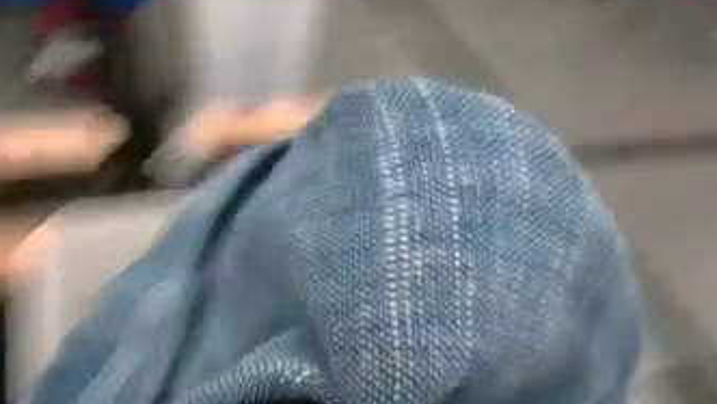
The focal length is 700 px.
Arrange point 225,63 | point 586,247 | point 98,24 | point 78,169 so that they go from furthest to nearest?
point 225,63 > point 78,169 > point 98,24 > point 586,247

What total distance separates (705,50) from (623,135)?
0.960m

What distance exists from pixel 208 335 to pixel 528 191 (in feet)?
0.181

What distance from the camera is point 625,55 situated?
3.173 m

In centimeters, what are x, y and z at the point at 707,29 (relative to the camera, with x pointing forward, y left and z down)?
(327.9, -149.1, -73.7)

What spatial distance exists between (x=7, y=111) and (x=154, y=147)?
1.636 m

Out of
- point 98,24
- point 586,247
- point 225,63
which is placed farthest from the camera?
point 225,63

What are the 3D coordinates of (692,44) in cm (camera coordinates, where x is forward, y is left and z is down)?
(335.6, -146.5, -69.1)

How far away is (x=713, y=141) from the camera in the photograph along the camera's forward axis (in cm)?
271.4

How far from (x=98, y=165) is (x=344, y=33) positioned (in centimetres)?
220.3

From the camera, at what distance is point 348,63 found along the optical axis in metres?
2.787

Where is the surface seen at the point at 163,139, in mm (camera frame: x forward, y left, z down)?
(787, 225, -71)

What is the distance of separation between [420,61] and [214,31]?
1.031 m

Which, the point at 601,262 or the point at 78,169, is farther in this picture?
the point at 78,169

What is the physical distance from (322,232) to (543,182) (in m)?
0.033

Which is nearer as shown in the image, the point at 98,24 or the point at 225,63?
the point at 98,24

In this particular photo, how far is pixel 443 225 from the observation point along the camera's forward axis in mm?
96

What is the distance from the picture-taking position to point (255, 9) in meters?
2.061

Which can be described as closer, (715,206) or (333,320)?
(333,320)

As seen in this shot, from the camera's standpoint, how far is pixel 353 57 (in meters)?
2.836

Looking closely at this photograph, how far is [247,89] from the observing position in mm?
2251

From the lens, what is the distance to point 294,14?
2.099 metres

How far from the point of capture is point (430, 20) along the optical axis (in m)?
3.184
